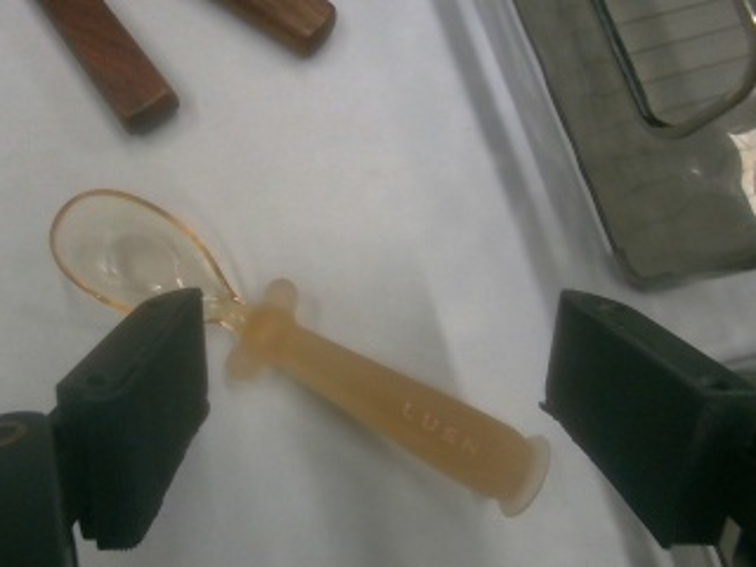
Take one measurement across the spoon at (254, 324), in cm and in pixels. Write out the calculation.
Real size ~ 14.4 cm
Opposite edges: (57, 213), (539, 485)
Size in the image = sqrt((539 - 57)**2 + (485 - 213)**2) = 553 px
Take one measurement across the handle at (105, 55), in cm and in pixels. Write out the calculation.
Real size ~ 1.5 cm
Opposite edges: (85, 70), (131, 38)
Size in the image = sqrt((131 - 85)**2 + (70 - 38)**2) = 56 px
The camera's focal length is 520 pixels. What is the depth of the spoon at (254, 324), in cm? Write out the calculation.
Distance = focal length * real size / size in the image = 520 * 14.4 / 553 = 13.5 cm
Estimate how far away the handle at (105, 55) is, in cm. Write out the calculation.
Distance = focal length * real size / size in the image = 520 * 1.5 / 56 = 13.9 cm
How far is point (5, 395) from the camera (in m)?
0.13
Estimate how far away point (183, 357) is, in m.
0.08
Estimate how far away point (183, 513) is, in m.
0.13
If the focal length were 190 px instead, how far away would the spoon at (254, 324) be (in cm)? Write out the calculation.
Distance = focal length * real size / size in the image = 190 * 14.4 / 553 = 4.9 cm
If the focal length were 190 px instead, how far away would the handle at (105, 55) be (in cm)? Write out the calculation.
Distance = focal length * real size / size in the image = 190 * 1.5 / 56 = 5.1 cm
